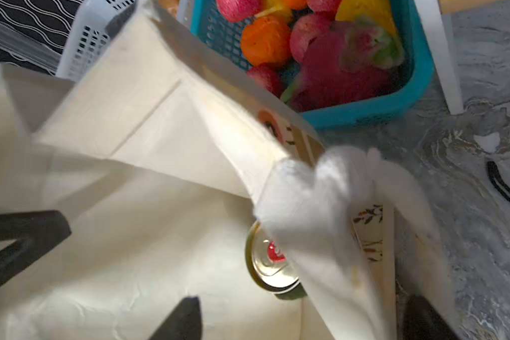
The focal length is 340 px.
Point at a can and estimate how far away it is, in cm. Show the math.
Location: (270, 269)
Opposite edges: (247, 239), (288, 293)
Size in pixels = √((288 - 247)² + (293 - 239)²) = 68 px
Actual size ≈ 4.8 cm
Distance from the camera = focal length × actual size / size in pixels = 340 × 4.8 / 68 = 24.0 cm
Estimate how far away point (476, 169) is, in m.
0.307
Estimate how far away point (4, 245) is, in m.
0.152
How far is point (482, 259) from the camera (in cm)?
28.3
